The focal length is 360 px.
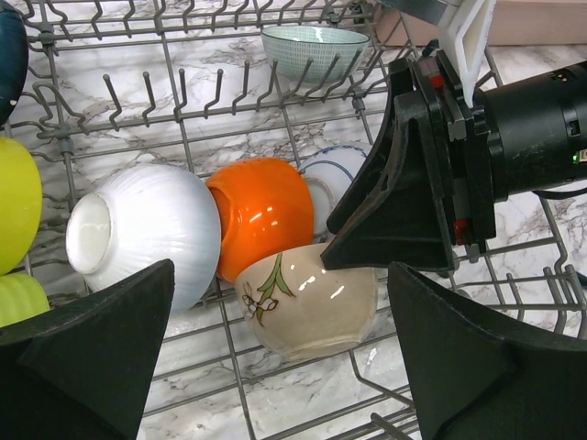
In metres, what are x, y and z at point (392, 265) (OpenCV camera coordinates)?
(0.038, 0.016, 0.144)

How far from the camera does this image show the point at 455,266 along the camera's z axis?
0.675ft

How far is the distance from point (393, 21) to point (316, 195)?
0.959ft

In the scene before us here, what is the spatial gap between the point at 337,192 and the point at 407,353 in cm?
17.5

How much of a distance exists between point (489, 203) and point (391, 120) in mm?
71

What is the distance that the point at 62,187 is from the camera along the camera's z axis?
0.36 m

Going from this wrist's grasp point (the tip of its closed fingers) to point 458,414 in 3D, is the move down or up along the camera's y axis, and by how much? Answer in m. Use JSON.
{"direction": "down", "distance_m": 0.027}

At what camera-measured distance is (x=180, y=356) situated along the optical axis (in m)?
0.35

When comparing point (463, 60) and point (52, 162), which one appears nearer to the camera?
point (463, 60)

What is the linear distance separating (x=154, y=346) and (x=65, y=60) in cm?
40.2

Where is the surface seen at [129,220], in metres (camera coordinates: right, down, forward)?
(-0.106, -0.003, 0.228)

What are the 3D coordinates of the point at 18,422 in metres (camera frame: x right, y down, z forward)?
(-0.053, 0.038, 0.069)

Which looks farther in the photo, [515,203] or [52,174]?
[515,203]

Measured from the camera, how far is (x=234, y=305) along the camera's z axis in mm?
367

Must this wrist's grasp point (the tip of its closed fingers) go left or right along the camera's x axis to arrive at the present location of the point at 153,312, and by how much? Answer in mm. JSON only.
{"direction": "left", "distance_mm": 44}

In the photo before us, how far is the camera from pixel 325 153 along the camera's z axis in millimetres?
305

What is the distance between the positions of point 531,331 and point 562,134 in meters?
0.12

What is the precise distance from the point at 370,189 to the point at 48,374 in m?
0.20

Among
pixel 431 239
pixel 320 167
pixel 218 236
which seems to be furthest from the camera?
pixel 320 167

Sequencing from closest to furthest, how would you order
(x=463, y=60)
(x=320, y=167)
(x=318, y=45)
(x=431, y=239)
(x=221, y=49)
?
(x=463, y=60) → (x=431, y=239) → (x=320, y=167) → (x=318, y=45) → (x=221, y=49)

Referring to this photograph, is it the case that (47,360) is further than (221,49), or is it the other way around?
(221,49)

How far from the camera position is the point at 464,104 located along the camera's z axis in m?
0.15

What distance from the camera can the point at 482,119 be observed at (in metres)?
0.15

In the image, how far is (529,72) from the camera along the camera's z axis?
0.53m

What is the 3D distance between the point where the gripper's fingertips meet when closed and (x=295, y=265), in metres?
0.10

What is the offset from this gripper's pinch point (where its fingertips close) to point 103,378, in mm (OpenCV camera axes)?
(-45, 22, -54)

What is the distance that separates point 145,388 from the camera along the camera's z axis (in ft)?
0.40
